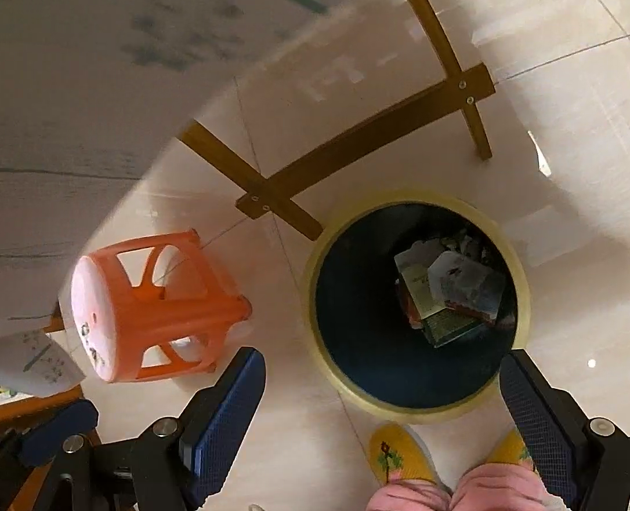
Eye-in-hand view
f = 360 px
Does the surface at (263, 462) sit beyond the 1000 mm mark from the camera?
Nope
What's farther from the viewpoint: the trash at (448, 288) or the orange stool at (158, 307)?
The orange stool
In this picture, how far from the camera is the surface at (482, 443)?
Approximately 529 mm
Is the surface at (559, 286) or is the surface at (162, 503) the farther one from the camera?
The surface at (559, 286)
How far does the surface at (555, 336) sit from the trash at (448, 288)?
Approximately 225 mm
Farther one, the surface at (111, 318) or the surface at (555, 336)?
The surface at (111, 318)
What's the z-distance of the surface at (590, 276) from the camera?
Approximately 460 mm
